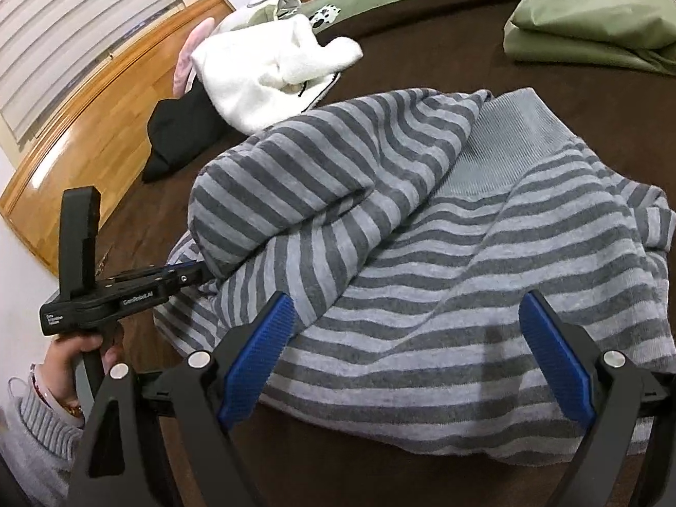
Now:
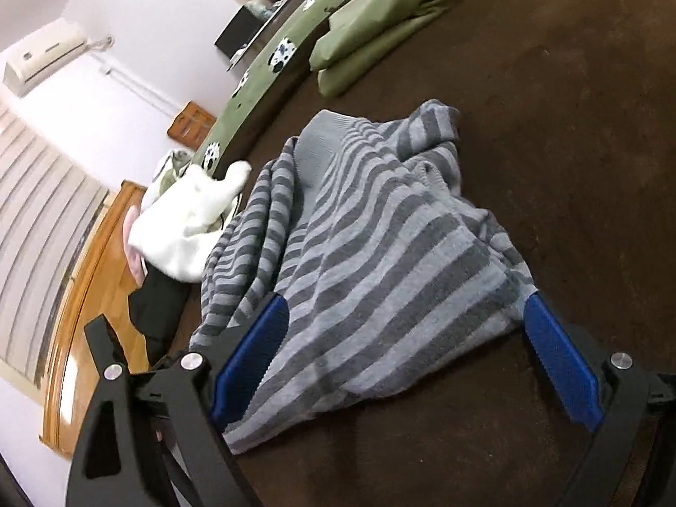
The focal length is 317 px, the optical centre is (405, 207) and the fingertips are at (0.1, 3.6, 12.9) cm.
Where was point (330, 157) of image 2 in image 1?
[524, 149]
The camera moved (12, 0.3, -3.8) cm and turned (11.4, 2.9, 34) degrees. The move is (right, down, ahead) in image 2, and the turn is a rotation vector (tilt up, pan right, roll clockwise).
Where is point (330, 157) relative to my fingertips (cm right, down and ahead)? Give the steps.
In image 1: (524, 149)
Lens distortion: small
Corrected for the turn = (524, 149) rotated by (-11.4, -2.9, -34) degrees = (471, 160)
Parallax in x = 471 − 330 = 141 px
Pixels from centre = 471 − 405 = 66 px
Depth = (focal length × move right − pixels from centre × move ahead) ÷ parallax = (317 × 12 − 66 × (-3.8)) ÷ 141 = (3804 − (-250.8)) ÷ 141 = 4054.8 ÷ 141 = 28.8 cm
Right of the camera ≈ -6.9 cm
Down from the camera ≈ -4.7 cm
Offset = (right, down, depth) − fingertips = (-6.9, -4.7, 28.8) − (0.1, 3.6, 12.9) = (-7.0, -8.3, 15.9) cm
Is that point where the fingertips would close? no
